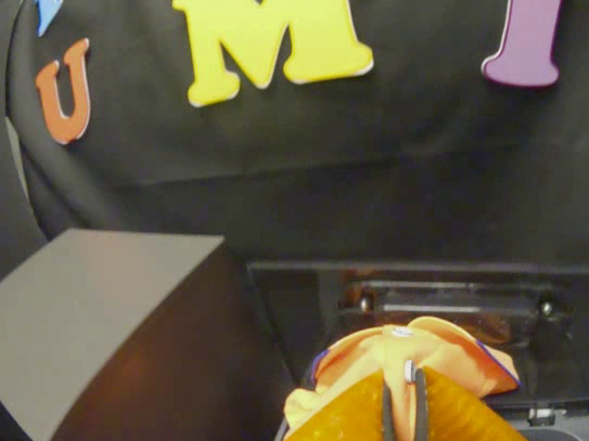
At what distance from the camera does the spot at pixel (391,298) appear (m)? Around 0.253 metres
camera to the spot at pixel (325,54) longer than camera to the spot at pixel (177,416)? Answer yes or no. Yes
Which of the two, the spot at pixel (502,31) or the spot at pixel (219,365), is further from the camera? The spot at pixel (502,31)
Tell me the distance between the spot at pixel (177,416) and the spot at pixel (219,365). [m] Around 0.094 metres
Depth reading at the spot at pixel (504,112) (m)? Around 0.489 metres
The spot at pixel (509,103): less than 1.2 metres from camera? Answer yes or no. Yes
